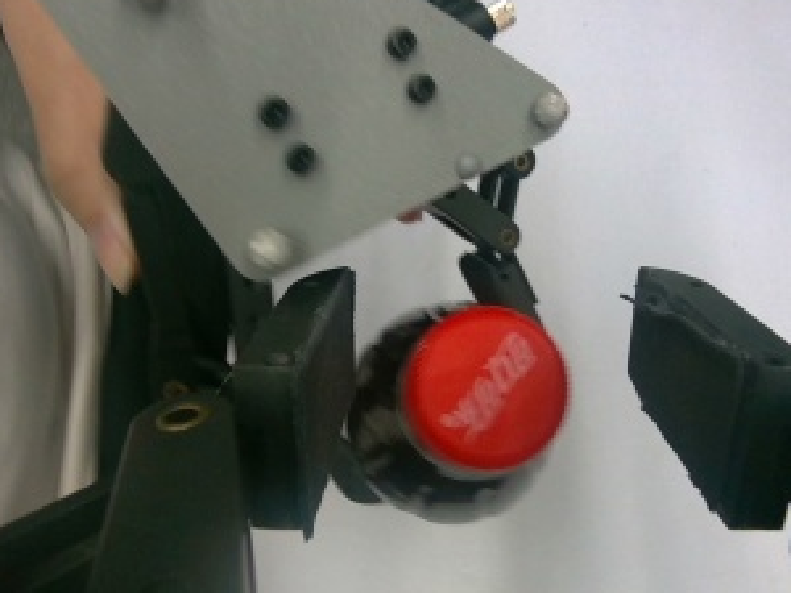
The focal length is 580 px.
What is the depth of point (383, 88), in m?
0.087
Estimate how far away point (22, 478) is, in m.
0.275
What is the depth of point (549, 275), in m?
0.313
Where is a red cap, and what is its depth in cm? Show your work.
Pixel: (483, 401)
Edges: (485, 307), (485, 470)
Apparent size = 470 − 307 = 163 px
Real size ≈ 3.1 cm
Depth = focal length × real size / apparent size = 580 × 3.1 / 163 = 11.0 cm
